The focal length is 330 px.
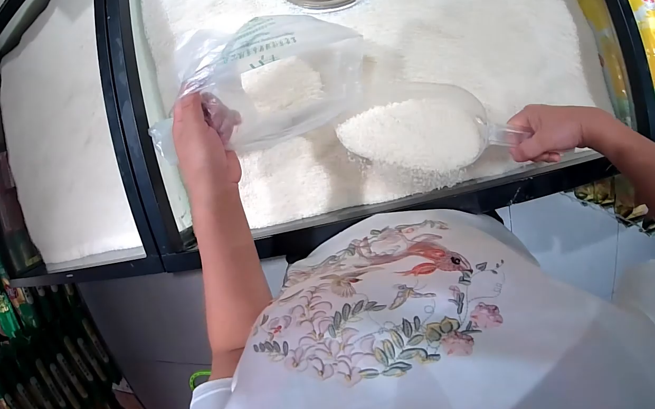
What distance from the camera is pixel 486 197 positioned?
359 millimetres

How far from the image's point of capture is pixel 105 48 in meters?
0.389

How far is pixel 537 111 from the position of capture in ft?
0.984

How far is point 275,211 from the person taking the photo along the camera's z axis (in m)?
0.494

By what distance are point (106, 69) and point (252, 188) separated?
0.319 metres

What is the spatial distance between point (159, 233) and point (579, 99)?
2.320 feet

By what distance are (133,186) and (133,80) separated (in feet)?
0.546

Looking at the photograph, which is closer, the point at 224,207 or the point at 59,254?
the point at 224,207

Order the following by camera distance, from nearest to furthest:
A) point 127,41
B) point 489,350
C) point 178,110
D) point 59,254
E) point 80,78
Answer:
point 489,350 < point 178,110 < point 127,41 < point 80,78 < point 59,254

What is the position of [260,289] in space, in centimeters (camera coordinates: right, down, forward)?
(-7.4, 9.5, 35.1)

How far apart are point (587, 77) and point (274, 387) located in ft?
2.000

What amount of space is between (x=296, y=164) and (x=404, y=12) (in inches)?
11.47

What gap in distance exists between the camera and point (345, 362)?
18.5cm

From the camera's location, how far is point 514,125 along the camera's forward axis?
1.064 feet

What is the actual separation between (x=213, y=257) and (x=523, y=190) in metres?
0.364

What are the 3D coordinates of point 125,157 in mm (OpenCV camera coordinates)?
(-309, -70, 426)

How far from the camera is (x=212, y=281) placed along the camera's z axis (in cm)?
31.5

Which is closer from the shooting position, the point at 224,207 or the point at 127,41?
the point at 224,207

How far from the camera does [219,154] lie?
0.290m

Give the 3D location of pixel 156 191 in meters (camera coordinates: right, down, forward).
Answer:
(-0.260, -0.019, 0.448)

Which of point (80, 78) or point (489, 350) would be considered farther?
point (80, 78)

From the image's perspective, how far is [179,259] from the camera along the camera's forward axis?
45.9 cm

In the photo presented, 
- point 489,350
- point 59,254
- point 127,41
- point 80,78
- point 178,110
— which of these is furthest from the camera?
point 59,254
